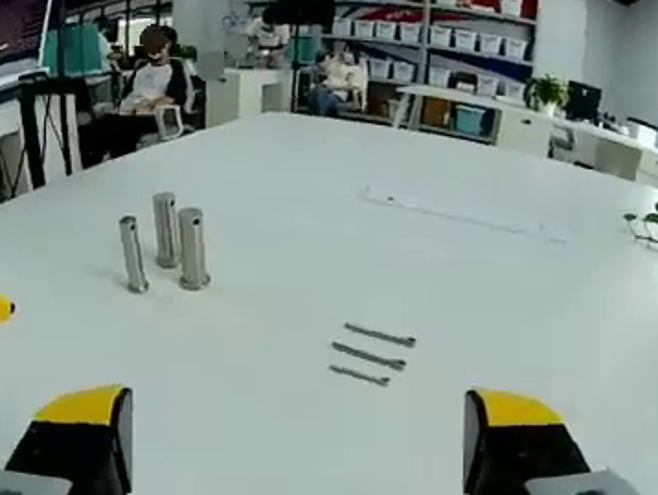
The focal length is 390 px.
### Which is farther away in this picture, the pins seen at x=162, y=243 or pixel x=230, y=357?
Probably the pins seen at x=162, y=243.

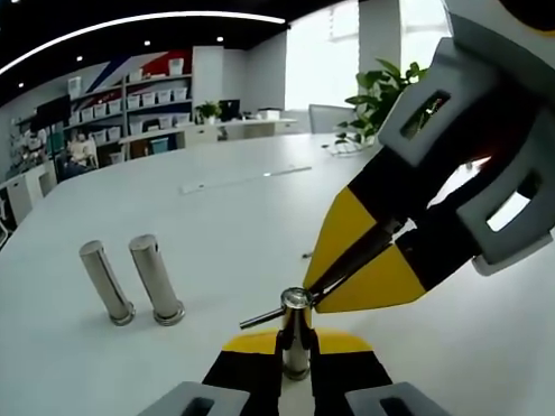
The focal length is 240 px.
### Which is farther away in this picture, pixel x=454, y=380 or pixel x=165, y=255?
Probably pixel x=165, y=255.

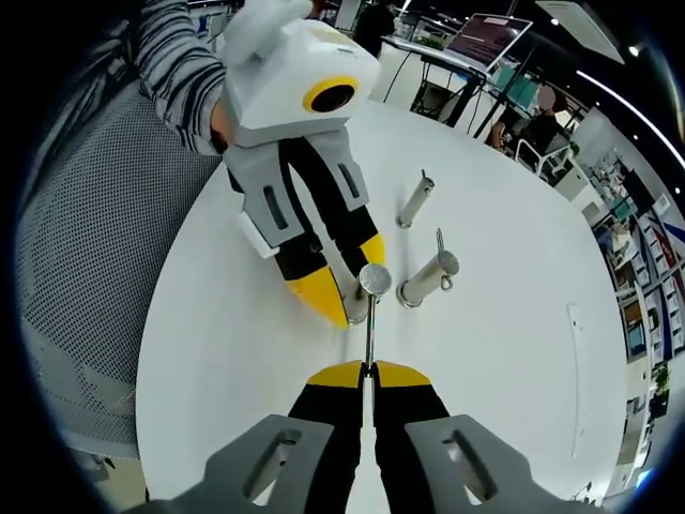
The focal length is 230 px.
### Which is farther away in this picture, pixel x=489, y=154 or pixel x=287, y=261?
Probably pixel x=489, y=154.

